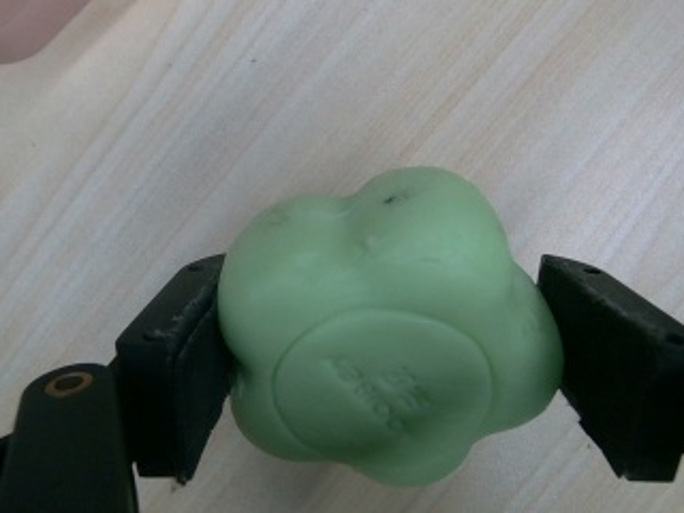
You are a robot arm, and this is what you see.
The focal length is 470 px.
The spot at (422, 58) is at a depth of five inches.
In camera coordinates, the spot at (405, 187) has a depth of three inches.
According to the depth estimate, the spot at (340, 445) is three inches from the camera.
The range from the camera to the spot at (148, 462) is three inches.
